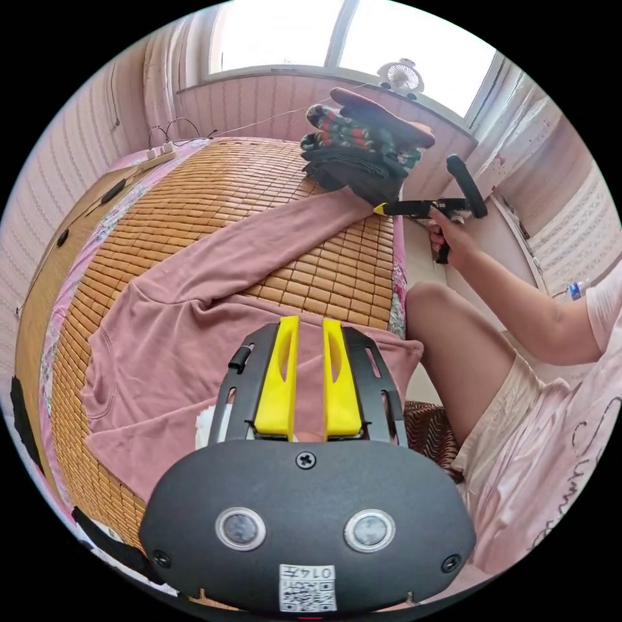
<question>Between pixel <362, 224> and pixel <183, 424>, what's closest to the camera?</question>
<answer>pixel <183, 424></answer>
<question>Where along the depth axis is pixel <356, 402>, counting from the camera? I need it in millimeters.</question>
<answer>70 millimeters</answer>
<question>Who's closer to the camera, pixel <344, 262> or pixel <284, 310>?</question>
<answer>pixel <284, 310></answer>
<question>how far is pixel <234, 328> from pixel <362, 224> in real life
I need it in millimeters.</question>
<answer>353 millimeters</answer>
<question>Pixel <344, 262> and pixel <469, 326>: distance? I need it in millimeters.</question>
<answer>263 millimeters</answer>
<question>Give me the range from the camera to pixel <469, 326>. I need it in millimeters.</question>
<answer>254 millimeters</answer>
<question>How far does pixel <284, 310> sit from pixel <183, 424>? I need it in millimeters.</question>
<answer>231 millimeters</answer>
